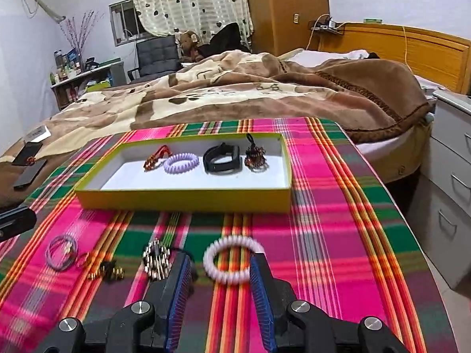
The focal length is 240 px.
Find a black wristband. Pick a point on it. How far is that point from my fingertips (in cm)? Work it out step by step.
Where the fingertips would meet: pixel (220, 266), depth ≈ 12.9 cm
Black wristband: pixel (214, 152), depth ≈ 36.9 cm
Ahead = object depth - fingertip depth = 36.9 - 12.9 = 24.0 cm
Right of the fingertips ≈ -0.7 cm
Down from the fingertips ≈ -10.8 cm
Straight-line distance = sqrt(ahead^2 + right^2 + down^2) = sqrt(24.0^2 + (-0.7)^2 + (-10.8)^2) = 26.3 cm
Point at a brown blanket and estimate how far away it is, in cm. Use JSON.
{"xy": [375, 98], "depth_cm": 67.1}
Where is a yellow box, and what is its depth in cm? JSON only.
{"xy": [117, 183], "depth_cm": 35.9}
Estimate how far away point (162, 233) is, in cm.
25.9
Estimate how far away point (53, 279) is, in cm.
21.3
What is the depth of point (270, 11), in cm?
155.8
